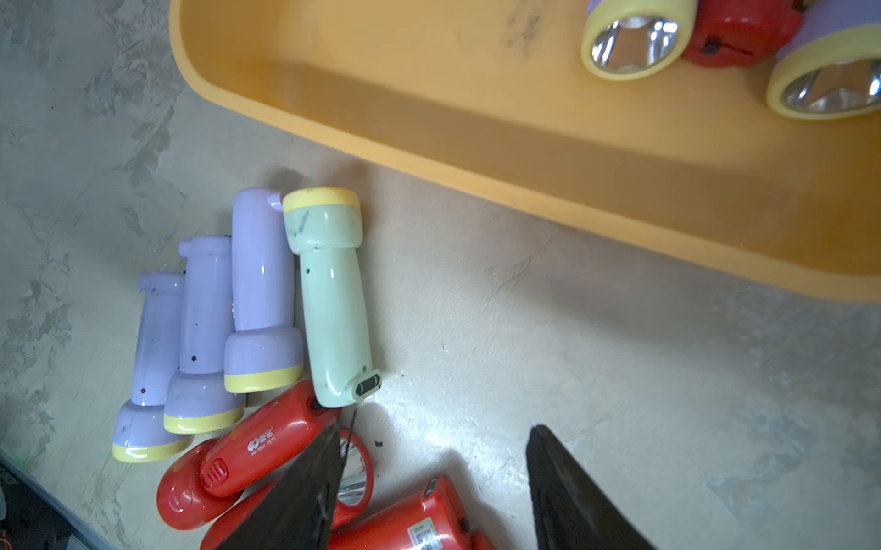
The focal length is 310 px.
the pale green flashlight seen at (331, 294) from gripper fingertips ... 118 mm.
